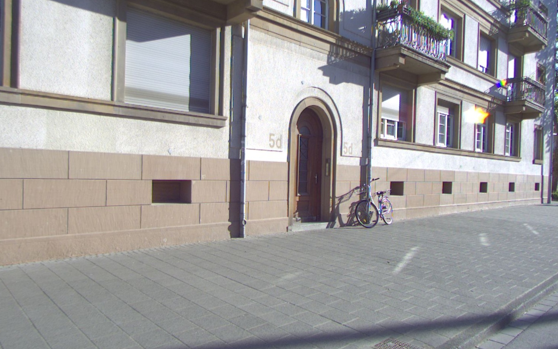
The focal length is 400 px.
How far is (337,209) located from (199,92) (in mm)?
4839

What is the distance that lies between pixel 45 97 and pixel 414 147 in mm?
10989

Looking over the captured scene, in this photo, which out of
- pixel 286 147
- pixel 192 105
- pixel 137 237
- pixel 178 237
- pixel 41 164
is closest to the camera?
pixel 41 164

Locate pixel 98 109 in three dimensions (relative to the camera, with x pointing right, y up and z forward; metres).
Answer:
(-2.80, 0.97, 5.92)

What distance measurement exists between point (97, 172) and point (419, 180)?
34.8ft

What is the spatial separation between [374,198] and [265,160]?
173 inches

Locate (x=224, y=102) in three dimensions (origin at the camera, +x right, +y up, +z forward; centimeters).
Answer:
(-108, 136, 775)

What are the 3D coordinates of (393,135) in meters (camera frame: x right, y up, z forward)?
(3.50, 1.17, 12.82)

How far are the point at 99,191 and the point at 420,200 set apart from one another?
34.8 feet

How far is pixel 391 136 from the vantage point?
12.7 meters

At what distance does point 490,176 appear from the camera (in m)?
18.0

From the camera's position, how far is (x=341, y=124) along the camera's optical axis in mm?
10533

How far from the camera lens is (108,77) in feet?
20.0

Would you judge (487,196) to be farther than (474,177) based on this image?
Yes

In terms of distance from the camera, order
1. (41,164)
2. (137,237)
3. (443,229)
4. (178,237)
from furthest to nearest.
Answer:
(443,229) > (178,237) > (137,237) > (41,164)

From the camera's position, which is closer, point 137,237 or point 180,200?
point 137,237

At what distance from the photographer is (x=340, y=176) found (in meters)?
10.5

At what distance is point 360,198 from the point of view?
11.2m

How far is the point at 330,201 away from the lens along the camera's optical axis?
34.0ft

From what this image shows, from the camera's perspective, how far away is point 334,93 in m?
10.3

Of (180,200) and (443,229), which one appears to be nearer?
(180,200)

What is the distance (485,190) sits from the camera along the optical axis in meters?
17.6

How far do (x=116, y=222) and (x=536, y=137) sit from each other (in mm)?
23129
